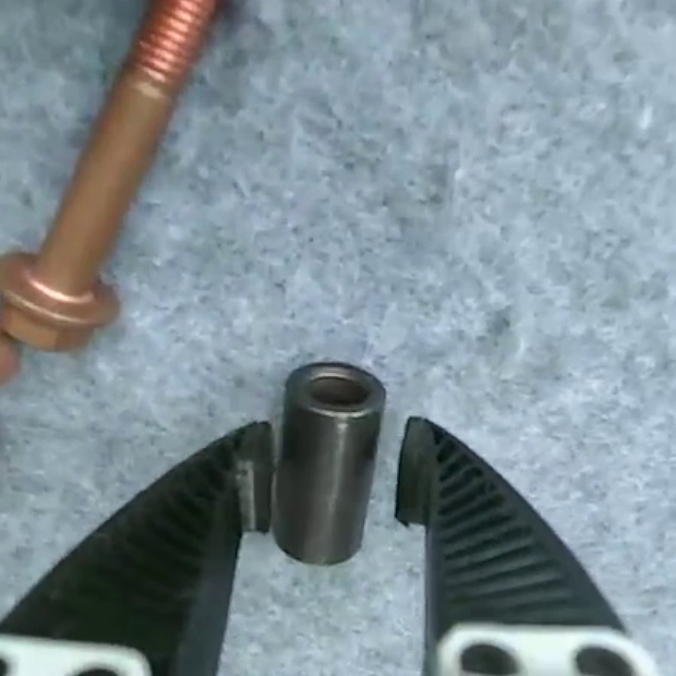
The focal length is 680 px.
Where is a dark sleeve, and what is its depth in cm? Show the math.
Pixel: (330, 496)
Opposite edges: (306, 562), (339, 364)
Span in the image = √((339 − 306)² + (562 − 364)²) = 201 px
Physical span ≈ 3.4 cm
Depth = focal length × physical span / span in the image = 680 × 3.4 / 201 = 11.5 cm
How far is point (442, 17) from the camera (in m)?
0.10
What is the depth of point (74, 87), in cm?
10.7
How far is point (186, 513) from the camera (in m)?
0.10
